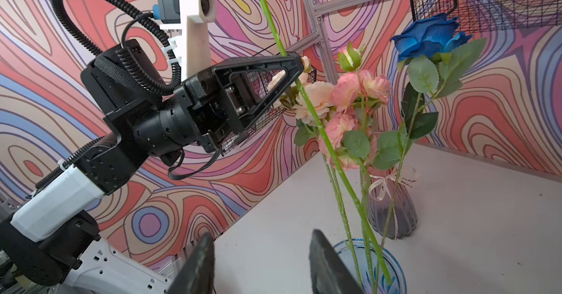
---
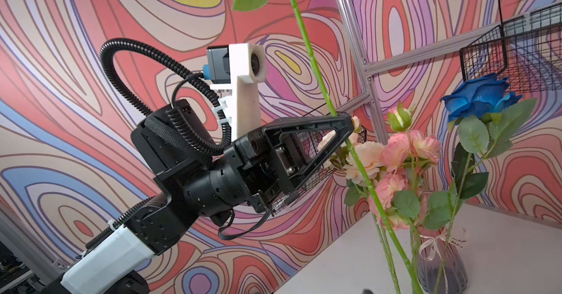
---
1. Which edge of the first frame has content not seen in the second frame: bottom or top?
bottom
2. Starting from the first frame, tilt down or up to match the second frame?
up
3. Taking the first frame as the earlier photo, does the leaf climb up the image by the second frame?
no
